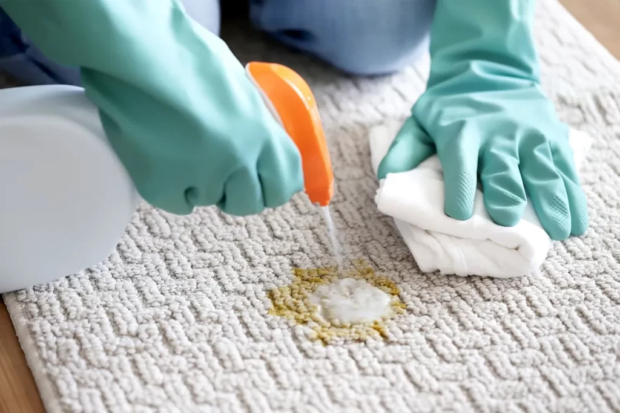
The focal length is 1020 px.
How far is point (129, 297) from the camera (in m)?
0.67
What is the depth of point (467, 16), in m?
0.76
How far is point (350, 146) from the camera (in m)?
0.79
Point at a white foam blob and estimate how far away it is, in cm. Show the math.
Pixel: (351, 302)
Edges: (309, 299), (391, 304)
Span in the image = √((391 - 309)² + (304 - 299)²) = 82 px
Actual span ≈ 5.4 cm
Depth = focal length × actual span / span in the image = 1020 × 5.4 / 82 = 67.2 cm
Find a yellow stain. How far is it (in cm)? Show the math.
Pixel: (308, 311)
Edges: (269, 299), (405, 308)
Span in the image = √((405 - 269)² + (308 - 299)²) = 136 px
Actual span ≈ 8.8 cm
Depth = focal length × actual span / span in the image = 1020 × 8.8 / 136 = 66.0 cm
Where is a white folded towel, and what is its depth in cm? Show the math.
Pixel: (450, 232)
Edges: (380, 185), (545, 256)
Span in the image = √((545 - 380)² + (256 - 185)²) = 180 px
Actual span ≈ 11.8 cm
Depth = focal length × actual span / span in the image = 1020 × 11.8 / 180 = 66.9 cm
